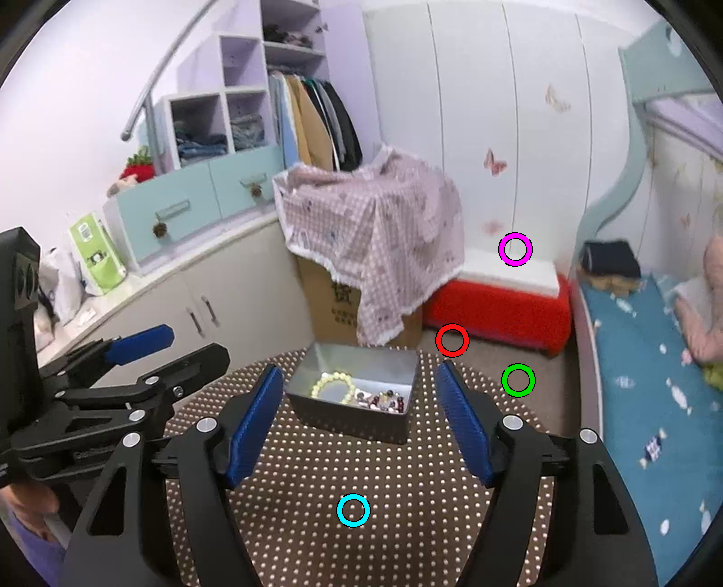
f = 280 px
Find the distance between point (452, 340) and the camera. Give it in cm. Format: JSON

{"answer_cm": 145.3}

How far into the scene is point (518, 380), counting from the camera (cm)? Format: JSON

{"answer_cm": 113.9}

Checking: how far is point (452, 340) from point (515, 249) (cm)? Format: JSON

{"answer_cm": 62.5}

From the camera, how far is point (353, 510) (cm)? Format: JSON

{"answer_cm": 23.3}

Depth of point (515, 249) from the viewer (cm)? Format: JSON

{"answer_cm": 135.3}

